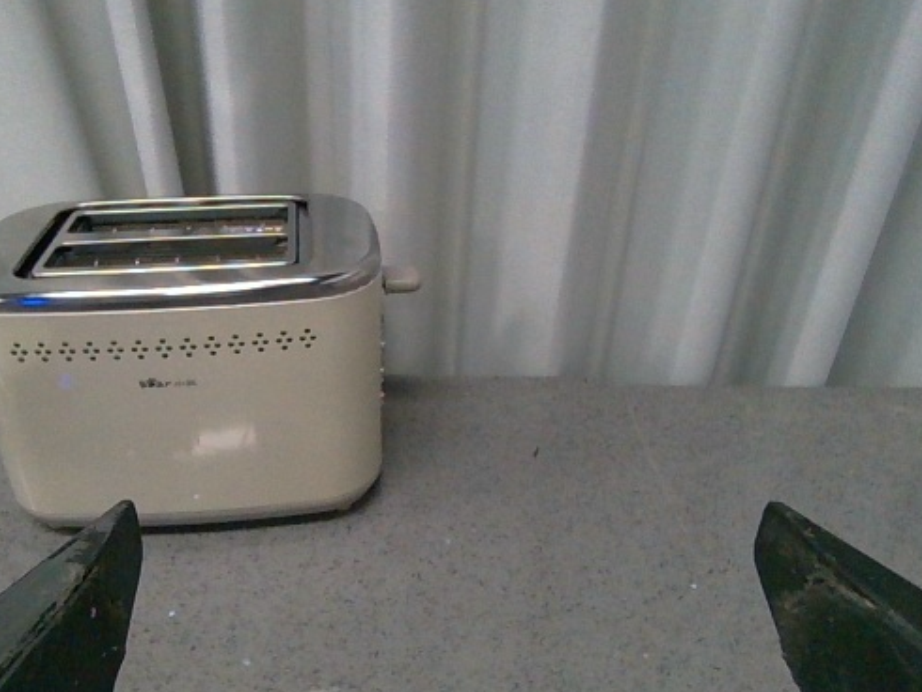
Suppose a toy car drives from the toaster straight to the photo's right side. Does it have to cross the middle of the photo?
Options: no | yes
yes
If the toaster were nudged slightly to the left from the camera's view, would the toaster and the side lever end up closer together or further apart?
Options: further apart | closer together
further apart
